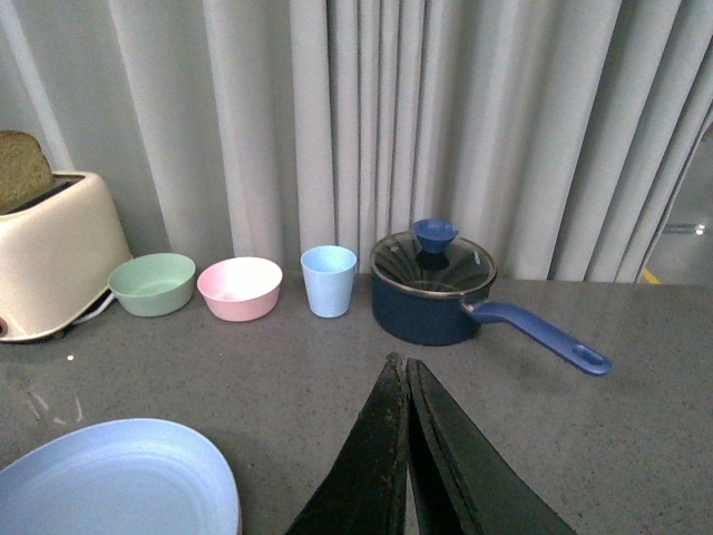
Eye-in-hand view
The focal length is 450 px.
At what distance from the camera does the surface at <387, 489> appear? Give it in centimetres. around 6.2 cm
What's the z-distance of the surface at <283, 27> from the camera? Give it in centimetres. around 55.6 cm
Need depth of the surface at <586, 394> from the camera. Give it in centimetres. around 50.6 cm
I want to know how far the surface at <586, 394> is from the surface at <582, 392>. Give it in centimetres. around 0.5 cm
What distance is there between the surface at <387, 489> and the surface at <250, 132>? Give it in centimetres. around 60.6 cm
